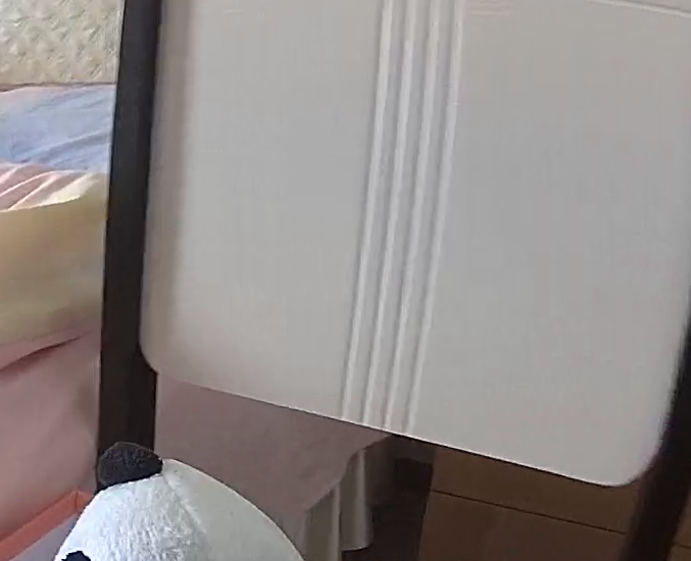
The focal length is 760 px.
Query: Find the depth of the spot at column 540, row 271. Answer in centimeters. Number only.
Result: 34.7
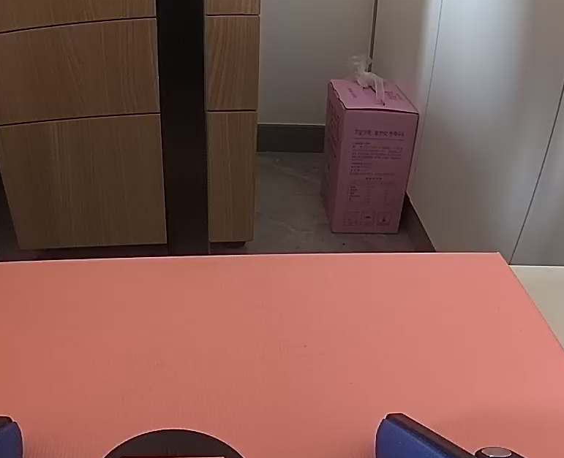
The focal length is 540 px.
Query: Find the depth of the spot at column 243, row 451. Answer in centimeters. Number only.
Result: 14.5
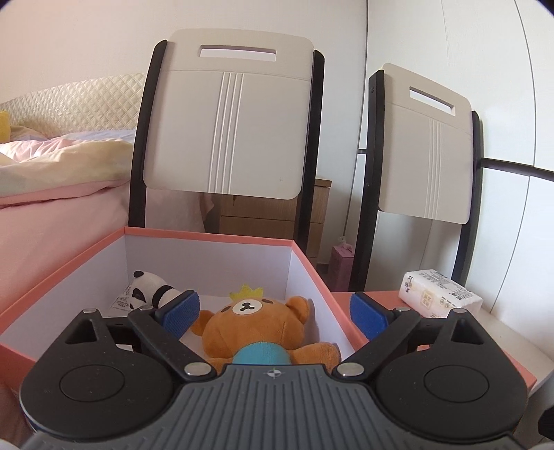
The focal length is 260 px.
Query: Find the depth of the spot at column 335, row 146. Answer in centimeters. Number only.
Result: 129.9
